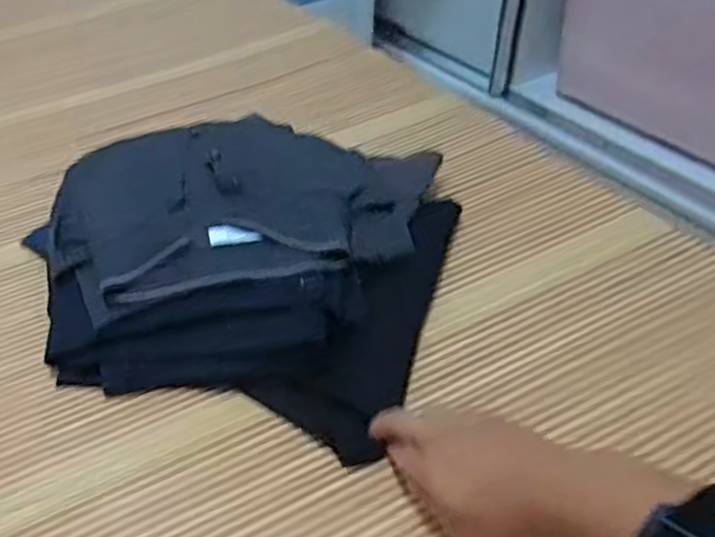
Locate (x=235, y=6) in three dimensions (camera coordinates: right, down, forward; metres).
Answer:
(-0.243, -0.515, 1.431)

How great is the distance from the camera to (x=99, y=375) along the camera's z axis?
59.8cm

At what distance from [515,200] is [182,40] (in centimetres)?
95.1

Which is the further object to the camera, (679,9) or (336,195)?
(679,9)

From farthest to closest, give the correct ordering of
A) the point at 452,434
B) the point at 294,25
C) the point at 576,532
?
the point at 294,25 → the point at 452,434 → the point at 576,532

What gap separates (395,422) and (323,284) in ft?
0.42

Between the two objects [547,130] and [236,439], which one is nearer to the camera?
[236,439]

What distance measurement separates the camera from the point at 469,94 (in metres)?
1.98

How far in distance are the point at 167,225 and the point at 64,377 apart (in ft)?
0.53

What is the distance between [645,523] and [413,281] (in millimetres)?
347

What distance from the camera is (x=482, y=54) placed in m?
1.95

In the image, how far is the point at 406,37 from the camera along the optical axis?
2146mm

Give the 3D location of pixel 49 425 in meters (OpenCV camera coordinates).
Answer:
(-0.255, 0.131, 0.571)

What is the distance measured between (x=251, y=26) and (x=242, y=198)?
0.88 meters

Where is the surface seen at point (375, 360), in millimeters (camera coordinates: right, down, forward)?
(12, 74, 603)

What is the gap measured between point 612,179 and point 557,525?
1.40 m

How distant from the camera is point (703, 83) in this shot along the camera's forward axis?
5.572 ft

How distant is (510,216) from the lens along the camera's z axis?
79.2cm

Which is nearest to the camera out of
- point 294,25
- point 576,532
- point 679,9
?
point 576,532

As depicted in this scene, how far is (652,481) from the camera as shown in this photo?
399 mm

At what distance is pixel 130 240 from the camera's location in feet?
2.03

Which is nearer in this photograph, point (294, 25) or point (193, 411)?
point (193, 411)
